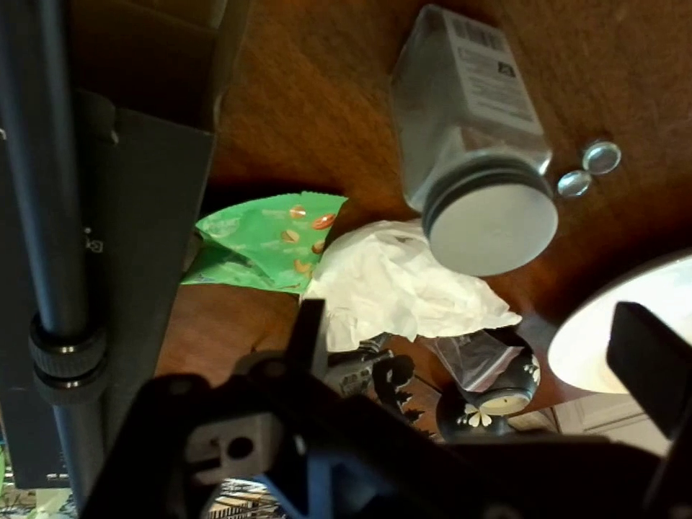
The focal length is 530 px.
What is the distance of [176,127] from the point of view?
0.609 feet

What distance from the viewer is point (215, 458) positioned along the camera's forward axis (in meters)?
0.113

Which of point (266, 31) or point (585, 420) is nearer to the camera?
point (266, 31)

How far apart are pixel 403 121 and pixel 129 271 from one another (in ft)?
0.461

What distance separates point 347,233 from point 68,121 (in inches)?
7.34

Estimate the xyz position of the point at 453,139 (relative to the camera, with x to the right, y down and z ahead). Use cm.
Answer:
(3.5, -3.9, 17.2)

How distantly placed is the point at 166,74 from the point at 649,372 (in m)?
0.220

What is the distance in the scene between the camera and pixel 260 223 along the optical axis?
29.7 cm

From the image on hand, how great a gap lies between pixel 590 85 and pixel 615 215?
107mm

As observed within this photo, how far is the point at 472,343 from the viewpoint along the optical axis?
372 millimetres

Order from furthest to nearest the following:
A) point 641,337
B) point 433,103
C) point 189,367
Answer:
point 189,367 > point 433,103 > point 641,337

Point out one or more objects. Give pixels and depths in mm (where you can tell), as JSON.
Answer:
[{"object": "green packet", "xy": [265, 242], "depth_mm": 305}, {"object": "clear square bottle", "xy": [467, 94]}]

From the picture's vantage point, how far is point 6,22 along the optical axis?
12.7 centimetres

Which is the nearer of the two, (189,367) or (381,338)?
(381,338)

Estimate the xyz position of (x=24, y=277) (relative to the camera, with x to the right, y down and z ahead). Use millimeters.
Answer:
(-145, 8, 245)

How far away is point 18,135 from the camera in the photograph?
6.00 inches

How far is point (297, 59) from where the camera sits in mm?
239

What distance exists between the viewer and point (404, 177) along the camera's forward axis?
199 mm
